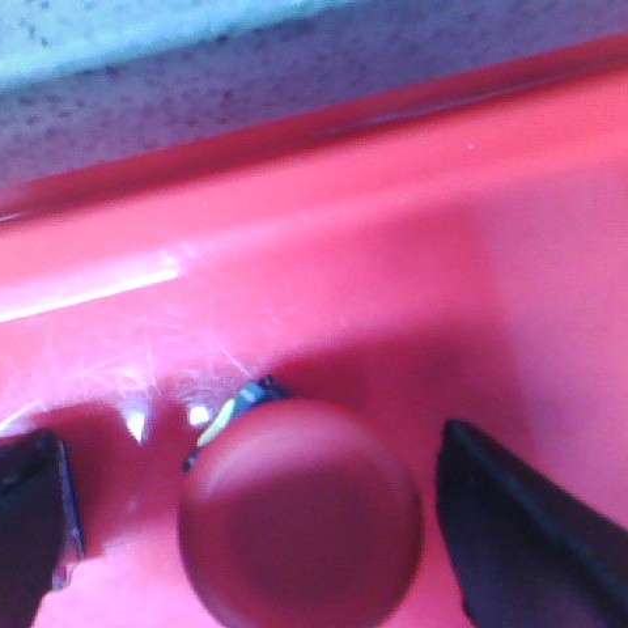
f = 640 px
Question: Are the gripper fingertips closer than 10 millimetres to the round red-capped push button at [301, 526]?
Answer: no

